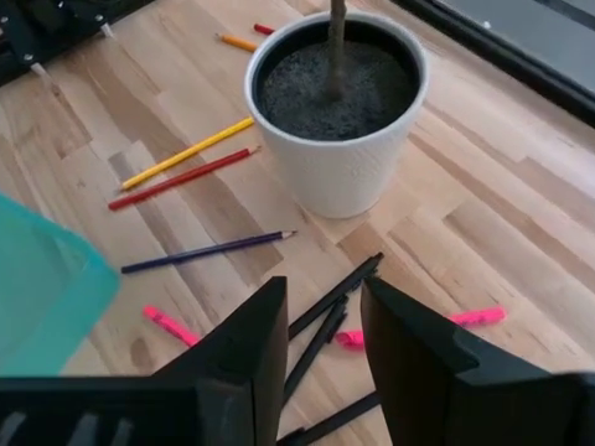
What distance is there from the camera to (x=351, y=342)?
0.33 m

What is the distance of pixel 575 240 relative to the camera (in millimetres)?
353

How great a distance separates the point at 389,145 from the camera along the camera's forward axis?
27.8cm

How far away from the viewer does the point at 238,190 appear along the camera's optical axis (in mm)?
417

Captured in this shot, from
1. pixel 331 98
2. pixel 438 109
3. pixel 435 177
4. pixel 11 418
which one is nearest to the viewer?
pixel 11 418

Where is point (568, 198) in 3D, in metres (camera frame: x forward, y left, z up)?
(0.371, -0.249, 0.022)

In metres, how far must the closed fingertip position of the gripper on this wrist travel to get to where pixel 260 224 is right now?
0.29

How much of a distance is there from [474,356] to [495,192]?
0.36 m

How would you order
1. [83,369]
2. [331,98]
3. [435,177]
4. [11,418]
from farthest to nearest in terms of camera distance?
[435,177], [83,369], [331,98], [11,418]

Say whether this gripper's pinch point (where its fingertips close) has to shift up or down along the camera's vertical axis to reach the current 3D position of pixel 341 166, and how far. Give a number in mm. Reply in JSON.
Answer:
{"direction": "up", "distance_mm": 58}

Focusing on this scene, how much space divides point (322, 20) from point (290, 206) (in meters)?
0.17

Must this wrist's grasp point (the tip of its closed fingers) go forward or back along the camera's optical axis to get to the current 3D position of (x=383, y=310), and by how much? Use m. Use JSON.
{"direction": "back", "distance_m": 0.023}

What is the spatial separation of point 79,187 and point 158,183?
0.10 metres

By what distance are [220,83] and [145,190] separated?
166 millimetres

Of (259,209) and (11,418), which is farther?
(259,209)

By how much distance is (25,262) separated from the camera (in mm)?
404

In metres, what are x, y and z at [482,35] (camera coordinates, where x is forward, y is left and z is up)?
(0.462, -0.213, 0.216)

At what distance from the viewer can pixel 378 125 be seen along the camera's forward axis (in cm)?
28.8

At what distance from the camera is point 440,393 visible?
64 millimetres

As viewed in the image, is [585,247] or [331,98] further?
[585,247]

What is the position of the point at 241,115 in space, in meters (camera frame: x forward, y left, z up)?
(0.463, 0.065, 0.124)

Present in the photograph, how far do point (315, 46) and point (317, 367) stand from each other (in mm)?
263

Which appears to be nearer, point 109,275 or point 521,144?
point 109,275

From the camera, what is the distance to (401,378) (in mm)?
79

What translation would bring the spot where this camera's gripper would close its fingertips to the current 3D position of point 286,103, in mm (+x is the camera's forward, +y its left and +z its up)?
(198, 17, 110)

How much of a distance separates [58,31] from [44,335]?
1.428 ft

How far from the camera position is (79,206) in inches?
16.96
